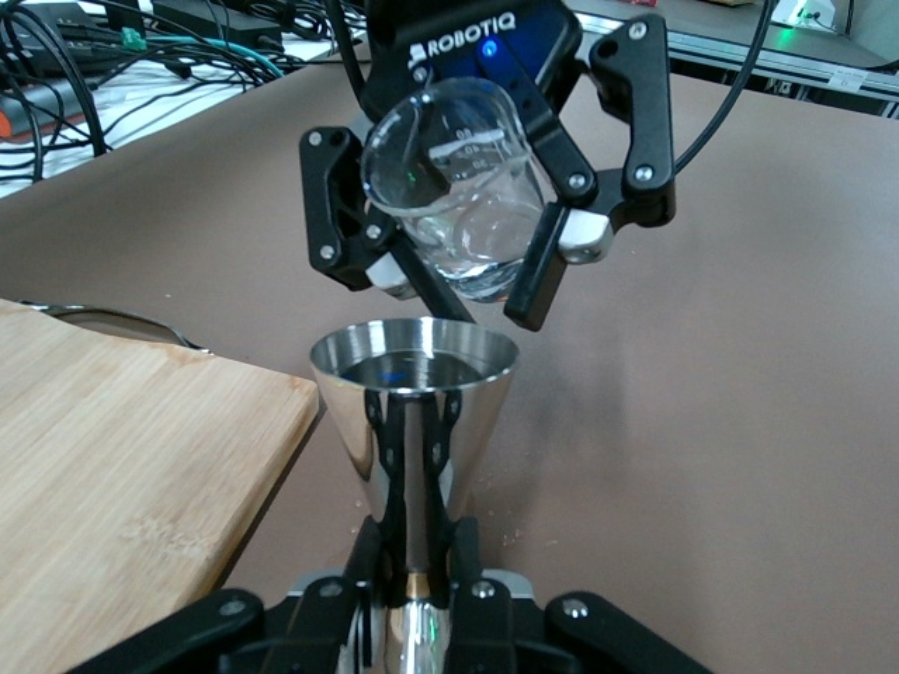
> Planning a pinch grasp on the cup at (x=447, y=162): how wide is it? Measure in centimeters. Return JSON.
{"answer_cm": 6.3}
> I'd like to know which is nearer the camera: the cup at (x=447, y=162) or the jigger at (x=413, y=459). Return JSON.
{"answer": "jigger"}
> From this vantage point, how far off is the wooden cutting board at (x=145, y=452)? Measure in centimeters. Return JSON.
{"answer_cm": 22.1}
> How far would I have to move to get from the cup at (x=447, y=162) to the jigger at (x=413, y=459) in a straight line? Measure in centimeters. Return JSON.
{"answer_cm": 10.8}
